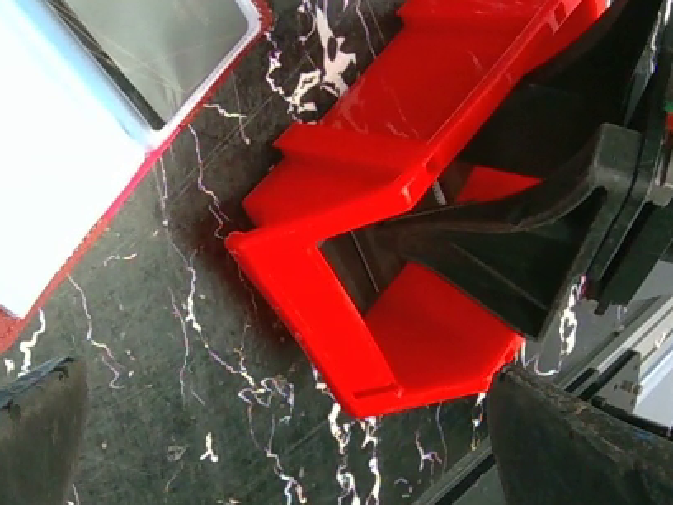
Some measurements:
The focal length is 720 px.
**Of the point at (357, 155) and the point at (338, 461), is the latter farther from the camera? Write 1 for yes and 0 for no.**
1

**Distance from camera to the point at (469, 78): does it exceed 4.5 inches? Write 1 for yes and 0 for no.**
1

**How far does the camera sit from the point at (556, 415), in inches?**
4.5 inches

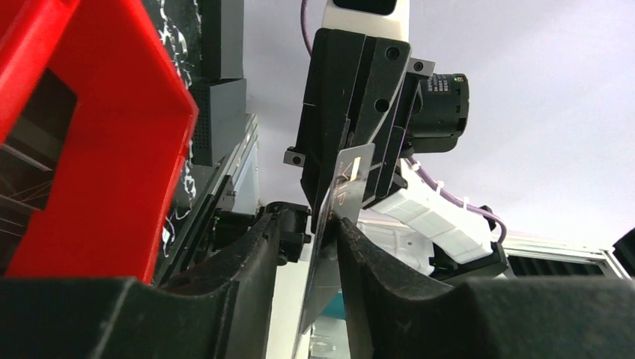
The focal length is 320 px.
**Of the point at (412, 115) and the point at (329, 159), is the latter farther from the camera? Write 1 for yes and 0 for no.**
0

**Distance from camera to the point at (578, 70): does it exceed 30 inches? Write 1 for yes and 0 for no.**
0

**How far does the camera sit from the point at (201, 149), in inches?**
16.2 inches

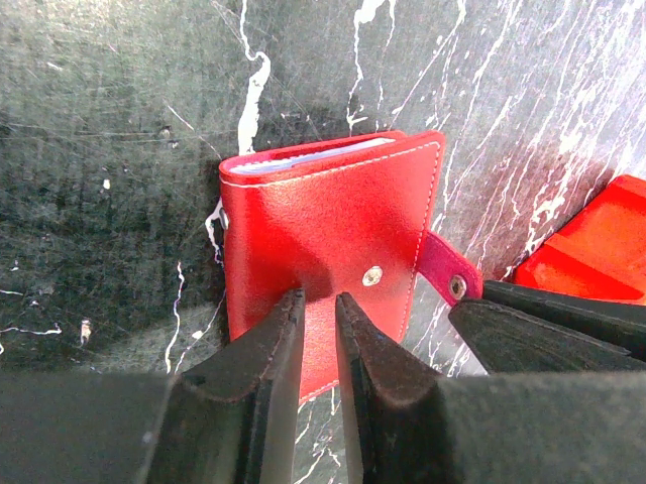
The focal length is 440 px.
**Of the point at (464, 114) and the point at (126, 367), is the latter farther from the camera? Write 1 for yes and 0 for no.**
0

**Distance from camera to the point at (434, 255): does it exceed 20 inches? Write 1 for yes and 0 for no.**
0

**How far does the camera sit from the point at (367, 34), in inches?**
5.2 inches

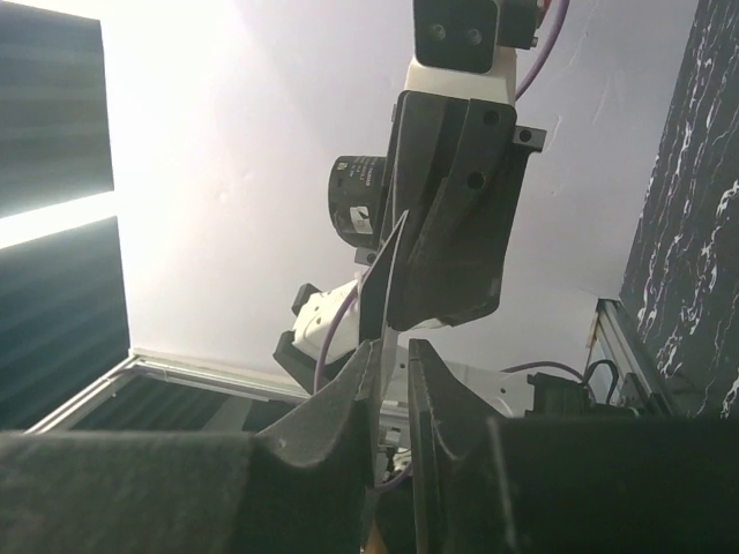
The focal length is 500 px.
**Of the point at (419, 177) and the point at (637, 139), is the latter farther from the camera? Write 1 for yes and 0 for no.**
1

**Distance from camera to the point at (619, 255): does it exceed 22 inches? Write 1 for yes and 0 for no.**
1

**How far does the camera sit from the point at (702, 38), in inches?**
23.0 inches

